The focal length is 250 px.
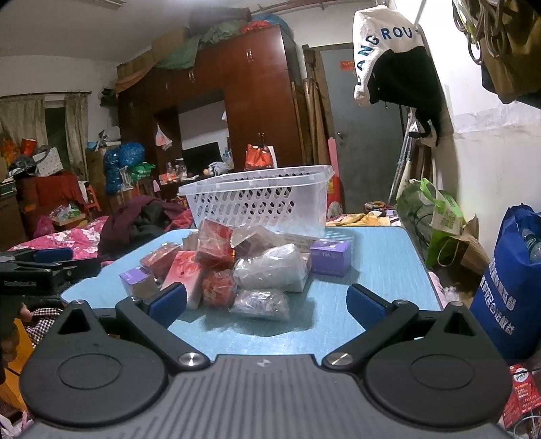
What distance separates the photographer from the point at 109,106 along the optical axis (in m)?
3.30

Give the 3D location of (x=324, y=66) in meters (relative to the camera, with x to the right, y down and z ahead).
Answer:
(0.612, -1.763, 2.331)

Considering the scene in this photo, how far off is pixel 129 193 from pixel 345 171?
2661 millimetres

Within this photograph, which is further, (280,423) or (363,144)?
(363,144)

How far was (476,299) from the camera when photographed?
1.520 ft

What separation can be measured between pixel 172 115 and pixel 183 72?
857mm

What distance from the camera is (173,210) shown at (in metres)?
1.42

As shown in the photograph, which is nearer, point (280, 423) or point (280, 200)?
point (280, 423)

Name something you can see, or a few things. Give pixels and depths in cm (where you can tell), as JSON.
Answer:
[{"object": "small purple box", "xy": [137, 280], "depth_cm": 30.4}, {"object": "basket", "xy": [257, 199], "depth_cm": 41.8}, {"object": "blue shopping bag", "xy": [503, 287]}, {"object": "tissue pack", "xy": [184, 270], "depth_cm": 30.6}, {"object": "red crinkled packet", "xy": [218, 287], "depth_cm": 28.1}]

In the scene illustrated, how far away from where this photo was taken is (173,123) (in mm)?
3340

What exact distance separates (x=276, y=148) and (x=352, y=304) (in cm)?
254.4

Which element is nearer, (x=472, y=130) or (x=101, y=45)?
(x=472, y=130)

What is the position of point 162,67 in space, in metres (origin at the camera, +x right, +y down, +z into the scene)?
(-1.411, -2.096, 2.616)

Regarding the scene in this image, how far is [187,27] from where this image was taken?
2.45 meters

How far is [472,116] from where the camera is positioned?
0.66 metres

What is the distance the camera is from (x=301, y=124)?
243.7 centimetres

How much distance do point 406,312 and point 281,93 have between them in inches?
103.47

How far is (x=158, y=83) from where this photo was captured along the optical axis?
9.006 ft
